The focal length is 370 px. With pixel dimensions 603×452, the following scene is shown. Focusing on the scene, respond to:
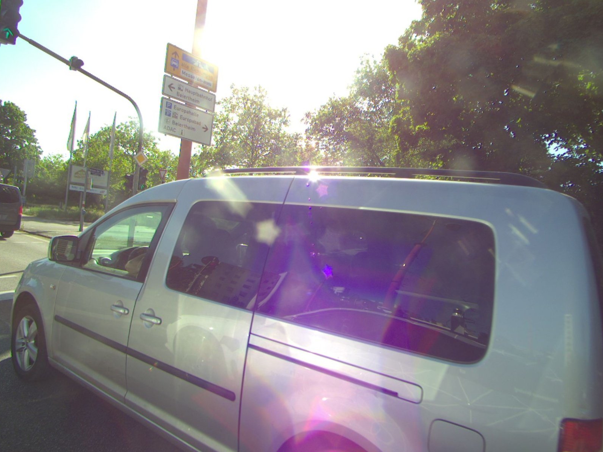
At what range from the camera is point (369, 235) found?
1665mm

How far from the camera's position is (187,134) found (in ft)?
43.6

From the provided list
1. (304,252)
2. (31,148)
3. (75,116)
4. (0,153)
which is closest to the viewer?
(304,252)

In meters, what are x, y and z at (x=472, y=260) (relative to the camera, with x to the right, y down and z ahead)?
(0.66, 0.13, 1.41)

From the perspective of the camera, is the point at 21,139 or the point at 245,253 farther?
the point at 21,139

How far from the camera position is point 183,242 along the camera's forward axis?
7.38 ft

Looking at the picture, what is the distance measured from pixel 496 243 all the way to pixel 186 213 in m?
1.73

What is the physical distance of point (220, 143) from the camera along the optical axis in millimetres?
34276

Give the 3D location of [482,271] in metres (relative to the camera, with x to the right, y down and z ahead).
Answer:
(0.66, 0.16, 1.33)

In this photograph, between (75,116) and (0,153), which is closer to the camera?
(75,116)

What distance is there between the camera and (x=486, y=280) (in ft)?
4.40

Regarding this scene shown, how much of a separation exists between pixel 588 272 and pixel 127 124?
1796 inches

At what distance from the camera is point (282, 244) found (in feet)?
5.98

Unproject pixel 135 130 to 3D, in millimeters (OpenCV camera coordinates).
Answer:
(-17771, -9844, 40625)

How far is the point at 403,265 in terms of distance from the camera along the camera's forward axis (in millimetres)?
1499

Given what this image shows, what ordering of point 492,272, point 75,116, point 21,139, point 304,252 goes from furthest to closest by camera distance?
point 21,139 → point 75,116 → point 304,252 → point 492,272

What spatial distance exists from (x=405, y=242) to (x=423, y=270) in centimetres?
14

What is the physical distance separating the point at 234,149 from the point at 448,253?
35798 mm

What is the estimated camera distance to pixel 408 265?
58.7 inches

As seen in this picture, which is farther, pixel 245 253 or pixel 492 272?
pixel 245 253

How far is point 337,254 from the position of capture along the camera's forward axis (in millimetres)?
1980

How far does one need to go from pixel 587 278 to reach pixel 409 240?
0.60 metres

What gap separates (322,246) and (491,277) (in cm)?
73
